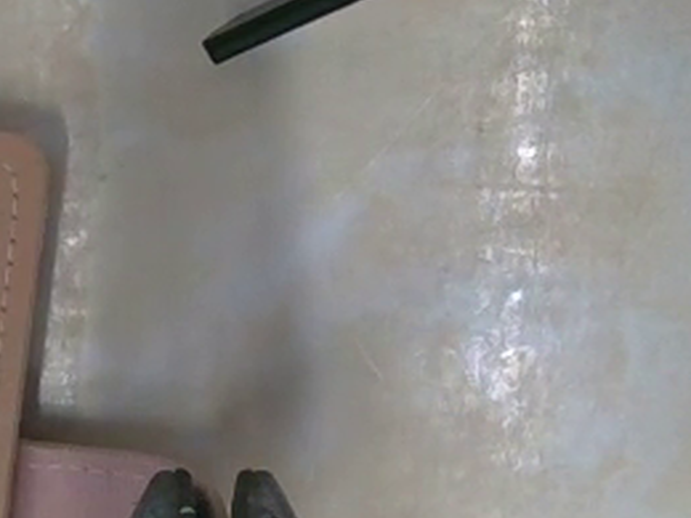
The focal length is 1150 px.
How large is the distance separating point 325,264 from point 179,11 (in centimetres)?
3.6

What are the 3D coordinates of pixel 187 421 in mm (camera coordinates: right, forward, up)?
(-22, 155, -22)

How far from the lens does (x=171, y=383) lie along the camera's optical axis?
6.03 inches

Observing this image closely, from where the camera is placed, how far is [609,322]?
155 millimetres

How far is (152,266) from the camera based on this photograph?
0.148 m

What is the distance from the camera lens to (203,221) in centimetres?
14.6

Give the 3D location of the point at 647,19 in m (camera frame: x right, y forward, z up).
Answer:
(0.036, 0.143, 0.028)

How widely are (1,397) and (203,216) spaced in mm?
36

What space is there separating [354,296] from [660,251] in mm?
40

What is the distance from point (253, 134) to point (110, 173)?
0.019 m

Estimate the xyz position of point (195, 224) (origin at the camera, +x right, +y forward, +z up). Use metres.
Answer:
(-0.019, 0.146, 0.004)

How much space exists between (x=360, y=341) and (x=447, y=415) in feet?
0.054

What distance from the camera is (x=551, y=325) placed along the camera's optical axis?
0.154 metres

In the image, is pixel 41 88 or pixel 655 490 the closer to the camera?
pixel 41 88

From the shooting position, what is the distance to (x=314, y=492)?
0.160m

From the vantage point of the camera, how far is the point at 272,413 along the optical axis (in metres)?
0.156

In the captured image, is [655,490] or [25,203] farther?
[655,490]

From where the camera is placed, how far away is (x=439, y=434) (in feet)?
0.520

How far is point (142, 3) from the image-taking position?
0.137 metres

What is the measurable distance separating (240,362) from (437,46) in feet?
0.157
